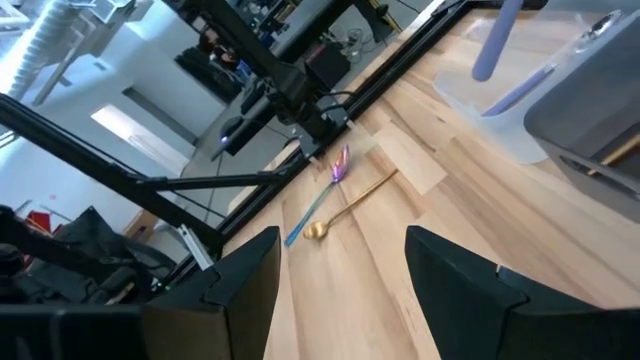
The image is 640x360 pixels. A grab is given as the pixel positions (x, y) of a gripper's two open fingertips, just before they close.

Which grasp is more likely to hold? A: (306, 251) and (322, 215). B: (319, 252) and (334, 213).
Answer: A

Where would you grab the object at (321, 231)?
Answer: [[306, 247], [328, 218]]

